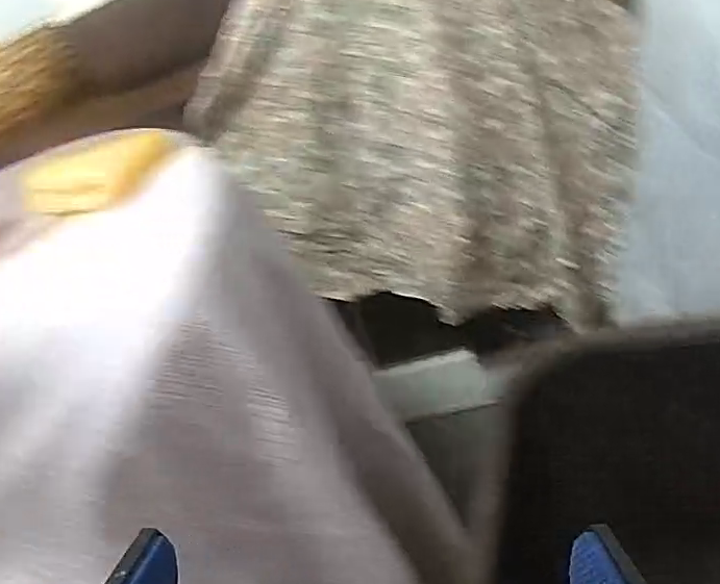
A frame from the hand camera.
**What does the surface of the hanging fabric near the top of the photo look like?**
Mottled and streaky, with ragged edges

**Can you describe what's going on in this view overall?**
It's a blurry close-up of an indoor spot with a pale, pinkish-white draped cloth on the left and a mottled textile behind it. A small yellow item rests on top of the pale cloth, and a large dark shape with rounded corners fills the lower right. Two blue gripper tips poke in from the bottom edge.

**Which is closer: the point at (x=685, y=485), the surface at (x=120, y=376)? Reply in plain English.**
Between the point at (x=685, y=485) and the surface at (x=120, y=376), the one that comes first in depth is the surface at (x=120, y=376).

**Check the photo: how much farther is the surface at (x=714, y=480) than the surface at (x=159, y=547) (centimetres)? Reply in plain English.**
Depth-wise, the surface at (x=714, y=480) exceeds the surface at (x=159, y=547) by 28.5 centimeters.

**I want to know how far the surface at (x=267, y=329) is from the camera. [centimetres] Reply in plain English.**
From where the picture was taken, the surface at (x=267, y=329) is about 27.6 centimeters away.

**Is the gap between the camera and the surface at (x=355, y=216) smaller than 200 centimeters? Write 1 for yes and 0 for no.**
1

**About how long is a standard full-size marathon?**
A marathon is about 42.2 kilometres, or 26.2 miles, long.

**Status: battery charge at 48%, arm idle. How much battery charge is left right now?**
The battery charge is at 48%.

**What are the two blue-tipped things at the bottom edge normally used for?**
They look like gripper fingertips, which are used for grasping and holding objects.

